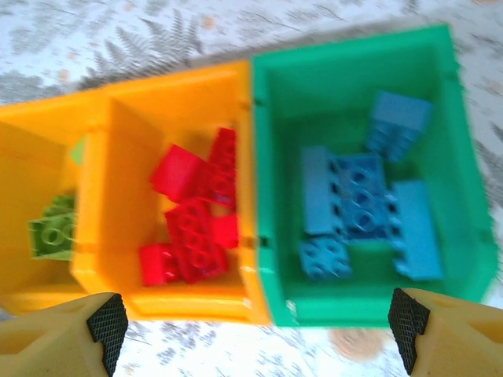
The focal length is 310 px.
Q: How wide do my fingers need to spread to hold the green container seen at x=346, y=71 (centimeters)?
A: 11.7 cm, roughly.
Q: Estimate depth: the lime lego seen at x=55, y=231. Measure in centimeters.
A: 25.4 cm.
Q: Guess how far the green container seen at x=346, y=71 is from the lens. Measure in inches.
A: I'd estimate 8.1 in.
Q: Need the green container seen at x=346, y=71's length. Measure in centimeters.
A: 17.1 cm.
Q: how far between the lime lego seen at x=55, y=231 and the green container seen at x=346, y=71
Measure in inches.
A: Estimated: 10.2 in.
